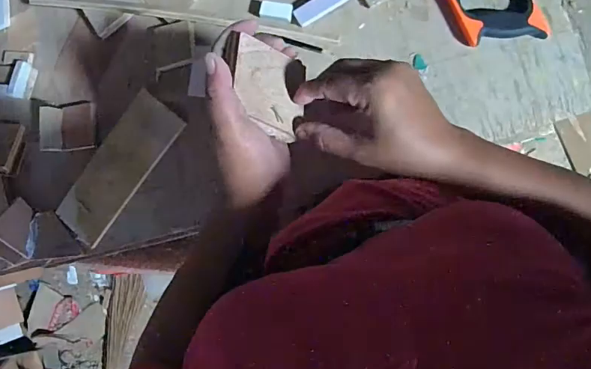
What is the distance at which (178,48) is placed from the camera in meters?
0.595

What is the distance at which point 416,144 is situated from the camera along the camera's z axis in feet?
1.062

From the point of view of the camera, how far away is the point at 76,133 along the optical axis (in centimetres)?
61.0

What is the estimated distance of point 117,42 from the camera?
61.0cm

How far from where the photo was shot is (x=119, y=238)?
626 millimetres

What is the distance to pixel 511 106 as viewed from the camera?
548mm

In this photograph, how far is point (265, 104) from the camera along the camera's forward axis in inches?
13.89

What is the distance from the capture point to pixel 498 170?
1.097 feet
